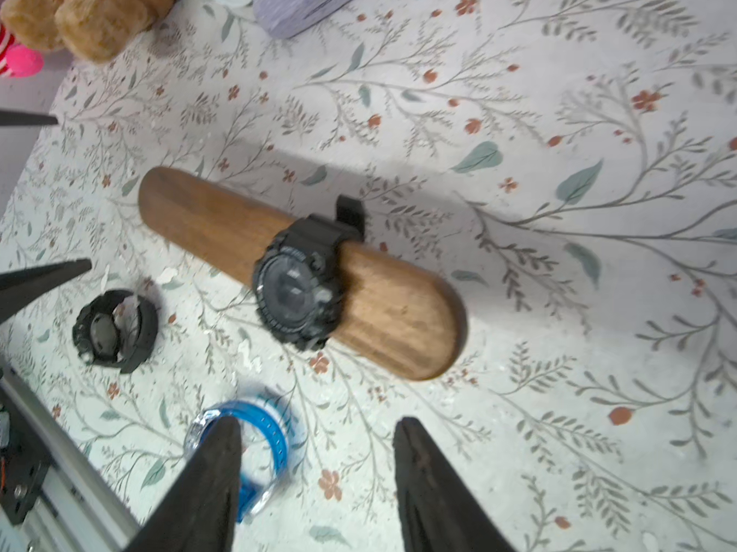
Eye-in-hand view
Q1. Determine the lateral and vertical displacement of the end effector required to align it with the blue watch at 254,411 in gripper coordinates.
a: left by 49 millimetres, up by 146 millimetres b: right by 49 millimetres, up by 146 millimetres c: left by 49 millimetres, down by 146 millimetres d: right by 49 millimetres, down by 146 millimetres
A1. c: left by 49 millimetres, down by 146 millimetres

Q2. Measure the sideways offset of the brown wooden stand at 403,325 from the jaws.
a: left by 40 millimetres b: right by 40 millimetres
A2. b: right by 40 millimetres

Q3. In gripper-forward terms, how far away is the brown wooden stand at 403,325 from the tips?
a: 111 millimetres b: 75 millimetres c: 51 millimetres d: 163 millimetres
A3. b: 75 millimetres

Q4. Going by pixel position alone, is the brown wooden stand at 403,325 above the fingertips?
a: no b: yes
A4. b: yes

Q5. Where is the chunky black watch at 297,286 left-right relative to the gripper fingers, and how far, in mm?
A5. Left by 11 millimetres.

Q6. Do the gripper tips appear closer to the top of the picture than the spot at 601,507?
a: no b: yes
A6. b: yes

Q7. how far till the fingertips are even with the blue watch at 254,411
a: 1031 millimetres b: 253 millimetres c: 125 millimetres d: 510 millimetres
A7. c: 125 millimetres

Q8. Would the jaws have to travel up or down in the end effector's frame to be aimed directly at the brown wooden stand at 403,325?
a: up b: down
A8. b: down

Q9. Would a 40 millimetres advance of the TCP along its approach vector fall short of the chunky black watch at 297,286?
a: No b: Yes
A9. b: Yes

